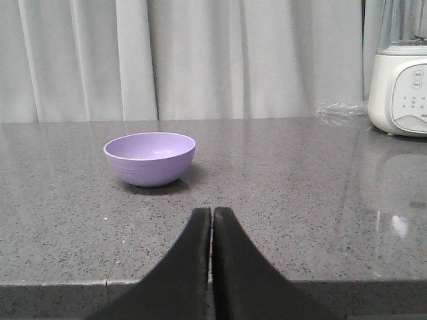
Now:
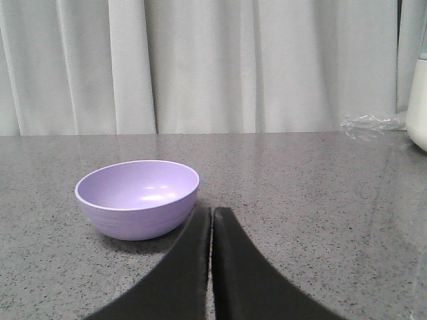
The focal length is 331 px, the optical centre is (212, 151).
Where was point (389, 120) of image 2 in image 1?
[356, 106]
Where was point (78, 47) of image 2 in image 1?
[90, 45]
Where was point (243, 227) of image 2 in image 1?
[229, 179]
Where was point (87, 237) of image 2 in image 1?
[111, 186]
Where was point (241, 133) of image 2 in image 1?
[230, 118]
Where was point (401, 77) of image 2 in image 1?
[367, 70]
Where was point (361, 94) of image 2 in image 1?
[333, 85]
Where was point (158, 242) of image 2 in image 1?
[165, 188]
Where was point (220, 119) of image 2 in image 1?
[213, 107]
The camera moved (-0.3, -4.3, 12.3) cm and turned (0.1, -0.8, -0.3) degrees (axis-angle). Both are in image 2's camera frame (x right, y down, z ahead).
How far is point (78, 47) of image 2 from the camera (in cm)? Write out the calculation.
Match in image 1: (90, 45)
Lens distortion: small
With the camera's turn undone = (90, 45) rotated by (-0.1, 0.8, 0.3) degrees = (96, 46)
Disparity in x = 96 - 78 = 18 px
Pixels from centre = 96 - 212 = -116 px
Depth = (focal length * move right - pixels from centre * move ahead) / disparity = (331 * (-0.3) - (-116) * 12.3) / 18 = (-99.3 - (-1426.8)) / 18 = 1327.5 / 18 = 73.8 cm
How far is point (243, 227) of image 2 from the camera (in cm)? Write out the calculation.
Match in image 1: (229, 179)
Lens distortion: small
With the camera's turn undone = (229, 179) rotated by (-0.1, 0.8, 0.3) degrees = (233, 180)
Disparity in y = 180 - 227 = -47 px
Pixels from centre = 180 - 151 = 29 px
Depth = (focal length * move down - pixels from centre * move ahead) / disparity = (331 * (-4.3) - 29 * 12.3) / (-47) = (-1423.3 - 356.7) / (-47) = -1780 / (-47) = 37.9 cm
